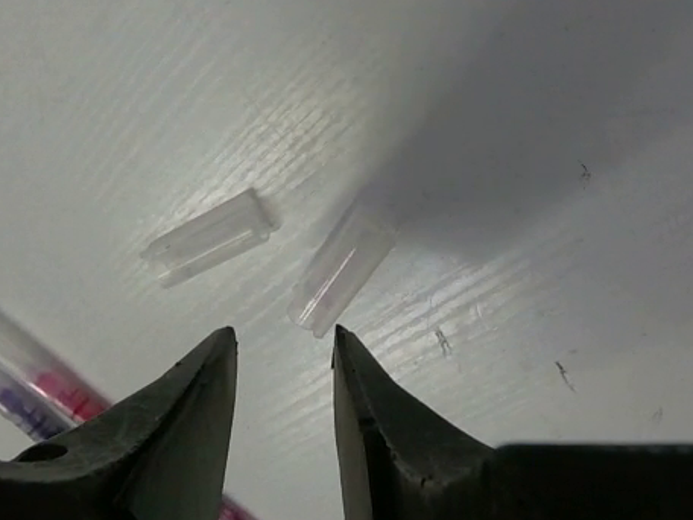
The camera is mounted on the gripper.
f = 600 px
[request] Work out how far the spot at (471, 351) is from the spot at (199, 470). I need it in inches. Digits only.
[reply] 3.9
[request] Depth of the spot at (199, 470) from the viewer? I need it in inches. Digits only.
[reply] 4.2
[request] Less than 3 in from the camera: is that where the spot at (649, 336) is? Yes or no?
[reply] No
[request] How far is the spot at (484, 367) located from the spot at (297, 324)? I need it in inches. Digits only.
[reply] 2.3
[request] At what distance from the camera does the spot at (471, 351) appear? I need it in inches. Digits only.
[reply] 7.1
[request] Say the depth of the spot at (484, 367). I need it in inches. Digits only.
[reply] 7.2
